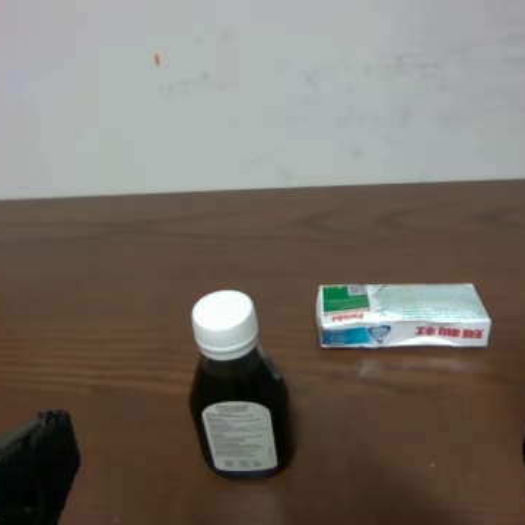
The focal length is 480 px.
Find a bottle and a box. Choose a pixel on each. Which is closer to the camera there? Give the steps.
Bottle: pixel (238, 398), depth ≈ 23.3 cm
Box: pixel (375, 315), depth ≈ 33.5 cm
Comparison: 23.3 < 33.5
Closer to the camera: bottle
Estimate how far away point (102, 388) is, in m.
0.336
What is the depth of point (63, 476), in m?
0.091
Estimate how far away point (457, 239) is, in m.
0.471
